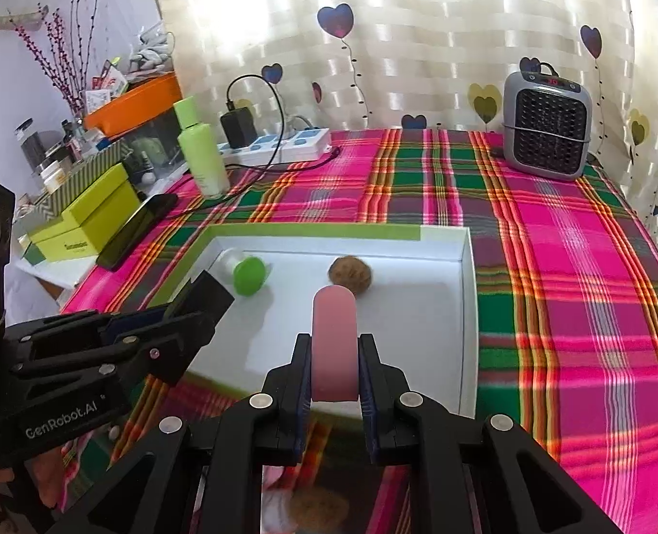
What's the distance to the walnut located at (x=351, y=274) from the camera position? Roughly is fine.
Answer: 21 cm
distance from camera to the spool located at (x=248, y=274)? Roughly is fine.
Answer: 24 cm
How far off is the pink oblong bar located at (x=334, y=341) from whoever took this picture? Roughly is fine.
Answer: 11 cm
